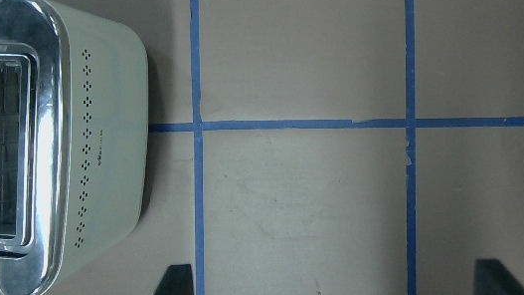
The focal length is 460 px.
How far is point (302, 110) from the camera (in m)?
0.52
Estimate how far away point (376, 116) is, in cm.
51.1
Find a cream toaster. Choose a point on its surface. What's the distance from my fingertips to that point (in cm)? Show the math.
Where the fingertips would meet: pixel (330, 272), depth ≈ 16.0 cm
Cream toaster: pixel (44, 175), depth ≈ 36.1 cm
Forward = object depth - fingertip depth = 36.1 - 16.0 = 20.1 cm
Right of the fingertips ≈ -20.9 cm
Down from the fingertips ≈ -0.3 cm
Distance = √(forward² + right² + down²) = √(20.1² + (-20.9)² + (-0.3)²) = 29.0 cm
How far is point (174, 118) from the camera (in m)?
0.53
